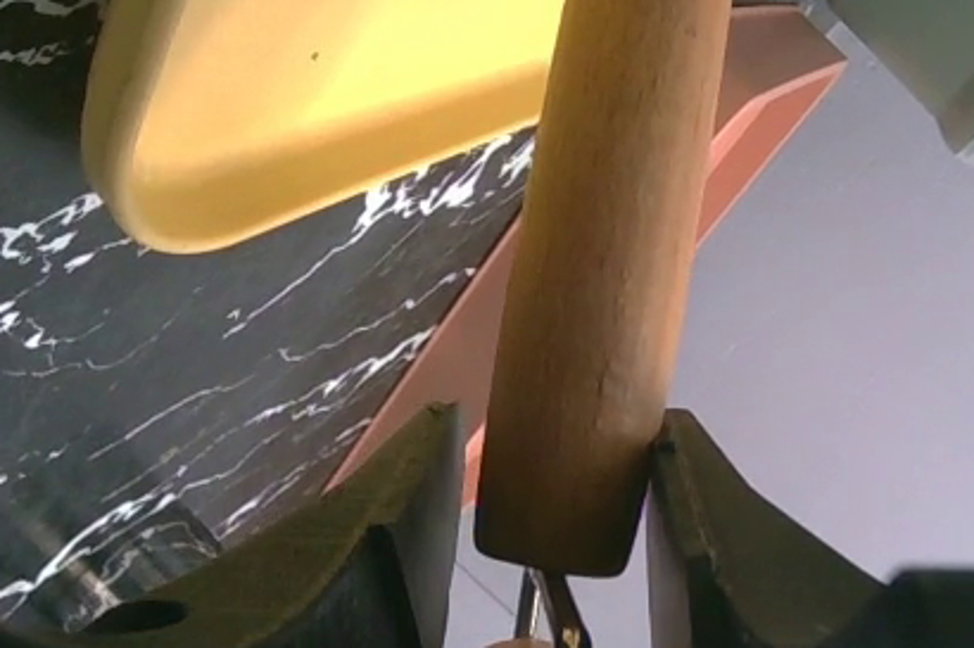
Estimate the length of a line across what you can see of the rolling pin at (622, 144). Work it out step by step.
Actual span ≈ 2.3 cm
Endpoints: (537, 129), (705, 160)
Apparent span = √((705 − 537)² + (160 − 129)²) = 171 px
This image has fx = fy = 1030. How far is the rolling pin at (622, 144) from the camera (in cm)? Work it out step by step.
Depth = focal length × actual span / apparent span = 1030 × 2.3 / 171 = 13.9 cm
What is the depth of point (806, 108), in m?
0.532
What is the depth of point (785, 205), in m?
0.747
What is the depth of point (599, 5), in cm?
14.0
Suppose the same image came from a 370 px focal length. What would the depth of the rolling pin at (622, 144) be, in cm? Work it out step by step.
Depth = focal length × actual span / apparent span = 370 × 2.3 / 171 = 5.0 cm
